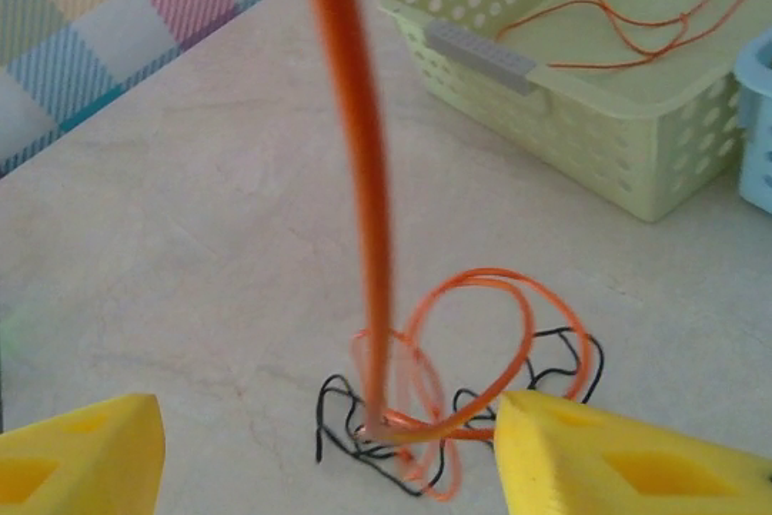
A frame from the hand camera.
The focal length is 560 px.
Q1. Along the gripper frame's vertical axis, how far is the light blue basket located at <758, 69> from where the gripper points? I need it in millimeters. Format: JSON Use signs: + is down.
A1. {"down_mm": -29}

Q2. Tell me which way, left or right, the TCP should go for the pale green perforated basket located at <647, 133>. Format: JSON
A2. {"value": "right"}

Q3. How far ahead of the fingertips is the pale green perforated basket located at <647, 133>, measured along the gripper's pointing direction? I need it in millimeters. Format: JSON
A3. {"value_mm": 149}

